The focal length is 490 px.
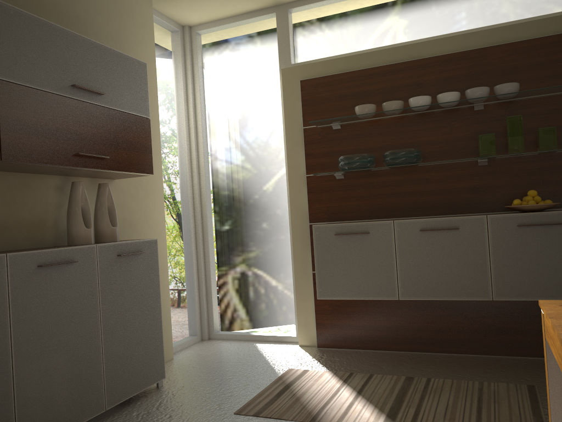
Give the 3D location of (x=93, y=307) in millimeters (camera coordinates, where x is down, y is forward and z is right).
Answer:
(552, 2791, -1075)

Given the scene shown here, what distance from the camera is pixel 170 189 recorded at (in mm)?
4336

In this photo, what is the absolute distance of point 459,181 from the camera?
3.63m

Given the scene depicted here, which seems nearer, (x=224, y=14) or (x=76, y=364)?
(x=76, y=364)

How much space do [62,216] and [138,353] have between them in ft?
3.25

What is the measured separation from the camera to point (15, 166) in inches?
99.1

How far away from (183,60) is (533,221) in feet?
10.9

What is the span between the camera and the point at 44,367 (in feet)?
8.07

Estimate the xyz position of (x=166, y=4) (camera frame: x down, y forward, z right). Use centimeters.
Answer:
(-177, 418, -98)

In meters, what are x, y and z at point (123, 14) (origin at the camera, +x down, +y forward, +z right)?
(-1.50, 3.72, -1.20)

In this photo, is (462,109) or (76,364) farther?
(462,109)

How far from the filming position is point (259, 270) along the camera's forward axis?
4443 millimetres

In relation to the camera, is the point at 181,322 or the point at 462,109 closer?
the point at 462,109

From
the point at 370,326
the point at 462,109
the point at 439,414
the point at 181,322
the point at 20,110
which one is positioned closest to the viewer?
the point at 20,110

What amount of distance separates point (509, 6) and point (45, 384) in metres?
3.94

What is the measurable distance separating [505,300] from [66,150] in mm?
3089

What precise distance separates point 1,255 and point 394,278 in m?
2.45

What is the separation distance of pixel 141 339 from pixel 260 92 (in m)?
2.41

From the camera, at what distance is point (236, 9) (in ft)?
14.3

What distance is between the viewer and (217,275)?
182 inches

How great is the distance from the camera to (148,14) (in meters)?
4.01

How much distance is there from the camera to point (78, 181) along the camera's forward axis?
3.20m

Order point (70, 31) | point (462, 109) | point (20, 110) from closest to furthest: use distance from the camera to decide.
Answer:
point (20, 110) < point (70, 31) < point (462, 109)
